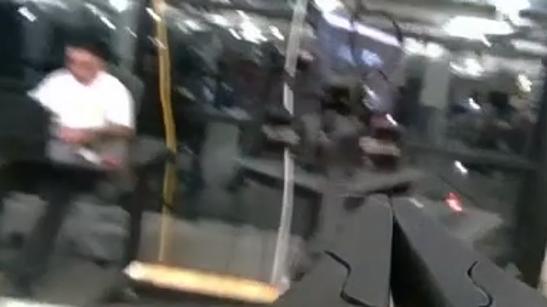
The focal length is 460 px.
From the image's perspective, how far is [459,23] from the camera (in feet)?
7.714

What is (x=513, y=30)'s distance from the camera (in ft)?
7.491

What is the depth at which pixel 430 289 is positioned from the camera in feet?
0.223

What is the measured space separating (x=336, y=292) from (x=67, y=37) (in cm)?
316.4

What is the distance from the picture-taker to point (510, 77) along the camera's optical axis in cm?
233.0

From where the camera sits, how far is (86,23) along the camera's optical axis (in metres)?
2.866

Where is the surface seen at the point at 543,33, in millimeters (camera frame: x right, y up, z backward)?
(1424, 634, -2239)

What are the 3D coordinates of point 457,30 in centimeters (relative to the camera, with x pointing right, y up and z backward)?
(99.5, 66.4, -236.0)

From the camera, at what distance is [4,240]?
2.533 m

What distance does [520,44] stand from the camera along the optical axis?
89.93 inches

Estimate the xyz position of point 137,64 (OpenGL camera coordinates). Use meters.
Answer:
(-0.779, 0.522, -2.823)

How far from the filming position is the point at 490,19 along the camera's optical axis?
2305 millimetres

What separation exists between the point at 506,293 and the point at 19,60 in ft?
10.943

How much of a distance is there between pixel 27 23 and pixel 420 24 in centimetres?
229.6

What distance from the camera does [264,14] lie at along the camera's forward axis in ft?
8.810

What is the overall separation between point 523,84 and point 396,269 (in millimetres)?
2624
